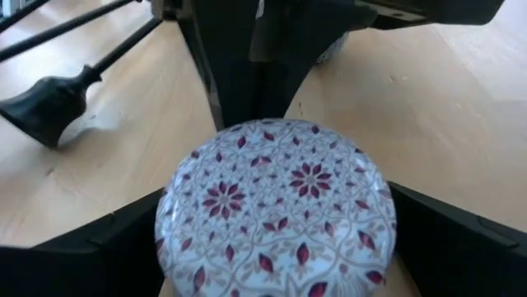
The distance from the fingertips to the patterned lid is 4 centimetres.
